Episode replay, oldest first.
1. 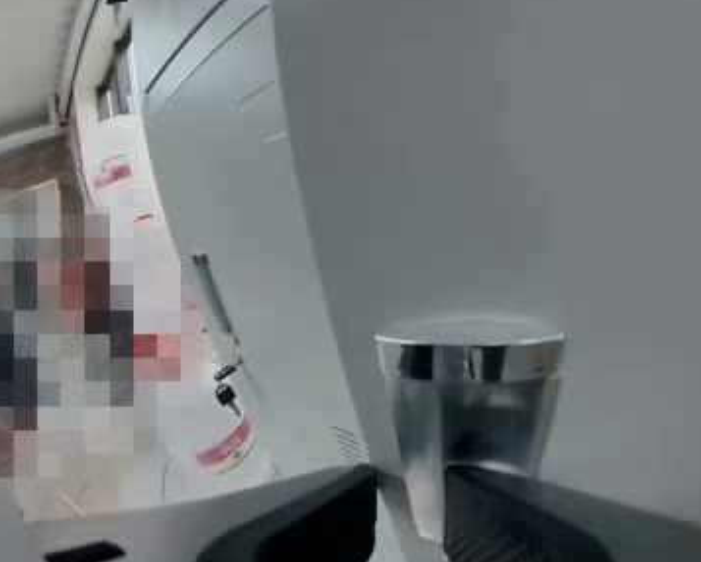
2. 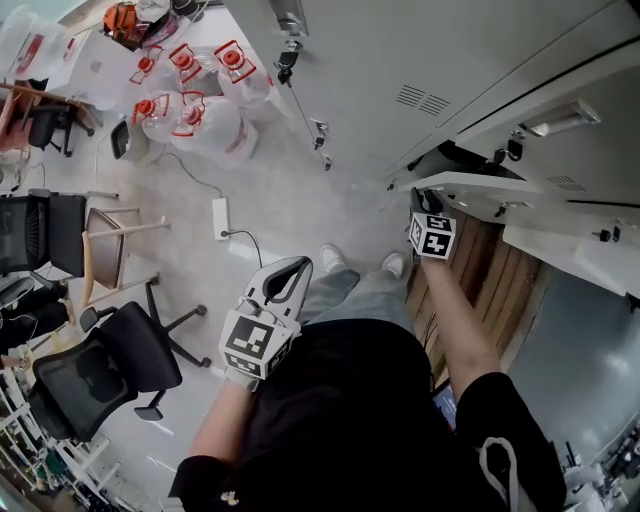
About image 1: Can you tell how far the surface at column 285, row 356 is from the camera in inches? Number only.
10.6
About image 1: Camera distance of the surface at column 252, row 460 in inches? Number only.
31.7
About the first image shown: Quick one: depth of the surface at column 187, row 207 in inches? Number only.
11.3
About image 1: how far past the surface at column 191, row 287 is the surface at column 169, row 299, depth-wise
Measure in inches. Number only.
36.1
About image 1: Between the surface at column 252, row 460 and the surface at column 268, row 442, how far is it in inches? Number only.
20.0
